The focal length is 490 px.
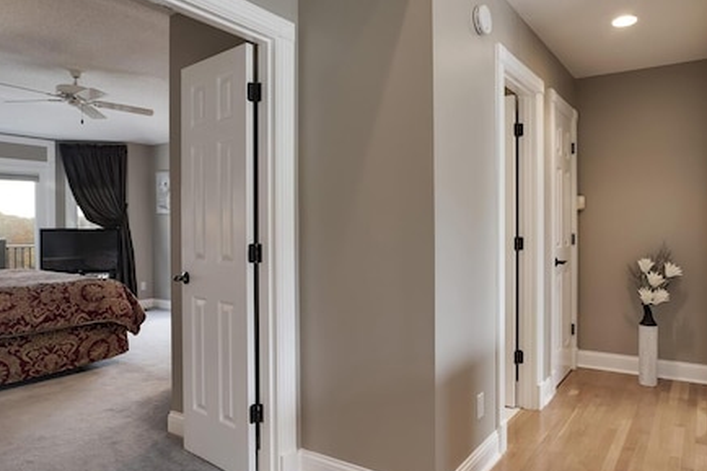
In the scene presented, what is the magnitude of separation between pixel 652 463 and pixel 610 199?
206 centimetres

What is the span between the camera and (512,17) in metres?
2.63

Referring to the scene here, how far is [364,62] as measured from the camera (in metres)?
2.11

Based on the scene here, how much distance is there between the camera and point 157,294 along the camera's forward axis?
7859 millimetres

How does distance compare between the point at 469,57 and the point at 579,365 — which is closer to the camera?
the point at 469,57

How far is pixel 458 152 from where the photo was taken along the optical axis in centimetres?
209

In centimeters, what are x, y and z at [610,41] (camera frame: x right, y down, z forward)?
(168, -127, 299)

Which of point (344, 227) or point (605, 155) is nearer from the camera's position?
point (344, 227)

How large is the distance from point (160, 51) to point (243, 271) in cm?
241

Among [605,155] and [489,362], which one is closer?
[489,362]

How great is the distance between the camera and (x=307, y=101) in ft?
7.58

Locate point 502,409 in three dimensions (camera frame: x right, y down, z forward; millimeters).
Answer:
(779, 900, 2504)

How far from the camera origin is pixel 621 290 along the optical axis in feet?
11.9

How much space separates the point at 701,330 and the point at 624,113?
1712 millimetres

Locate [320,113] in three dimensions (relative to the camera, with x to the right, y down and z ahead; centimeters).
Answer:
(-14, -56, 226)

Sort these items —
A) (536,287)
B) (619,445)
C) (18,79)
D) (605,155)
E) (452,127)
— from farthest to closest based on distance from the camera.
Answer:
(18,79), (605,155), (536,287), (619,445), (452,127)

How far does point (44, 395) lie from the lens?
3.91 meters

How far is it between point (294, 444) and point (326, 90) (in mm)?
1630

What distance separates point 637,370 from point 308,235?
2.84 m

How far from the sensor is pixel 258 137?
230 centimetres

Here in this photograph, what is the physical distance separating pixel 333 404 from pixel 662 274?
2.67m

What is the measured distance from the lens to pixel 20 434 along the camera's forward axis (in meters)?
3.16

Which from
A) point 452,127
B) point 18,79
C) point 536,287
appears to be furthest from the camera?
point 18,79
